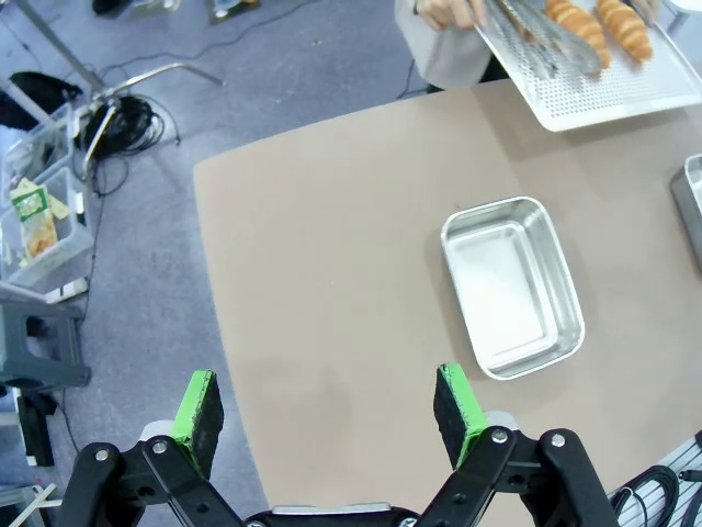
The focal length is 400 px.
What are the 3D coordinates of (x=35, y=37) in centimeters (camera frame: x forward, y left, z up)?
(197.6, 232.7, 177.4)

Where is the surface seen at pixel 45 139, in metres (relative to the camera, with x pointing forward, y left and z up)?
(1.508, 1.470, 0.653)

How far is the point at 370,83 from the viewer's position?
150.6cm

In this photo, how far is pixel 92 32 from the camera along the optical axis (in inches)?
71.93

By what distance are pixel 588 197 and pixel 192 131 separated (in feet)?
5.120

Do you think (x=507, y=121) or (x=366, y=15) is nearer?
(x=507, y=121)

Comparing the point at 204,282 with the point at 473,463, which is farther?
the point at 204,282

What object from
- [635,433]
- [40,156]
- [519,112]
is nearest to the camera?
[635,433]

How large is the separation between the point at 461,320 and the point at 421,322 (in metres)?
0.046

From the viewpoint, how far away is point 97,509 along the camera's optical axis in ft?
0.223

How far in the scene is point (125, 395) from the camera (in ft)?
4.574

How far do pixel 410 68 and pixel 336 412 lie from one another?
149.8 cm

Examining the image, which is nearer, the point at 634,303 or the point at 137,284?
the point at 634,303

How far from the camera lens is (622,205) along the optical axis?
446mm

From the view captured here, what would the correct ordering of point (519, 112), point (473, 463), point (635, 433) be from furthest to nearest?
point (519, 112) > point (635, 433) > point (473, 463)

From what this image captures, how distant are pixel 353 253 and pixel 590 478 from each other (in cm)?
40.5

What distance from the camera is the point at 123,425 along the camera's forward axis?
137.1 cm

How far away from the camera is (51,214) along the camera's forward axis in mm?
1419

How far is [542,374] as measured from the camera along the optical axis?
42.1 cm

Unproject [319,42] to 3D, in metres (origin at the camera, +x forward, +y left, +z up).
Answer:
(1.581, 0.102, 1.028)

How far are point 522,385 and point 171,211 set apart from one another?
4.813ft

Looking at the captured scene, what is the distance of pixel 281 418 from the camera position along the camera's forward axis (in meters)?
0.440

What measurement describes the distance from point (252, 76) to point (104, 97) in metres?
0.678
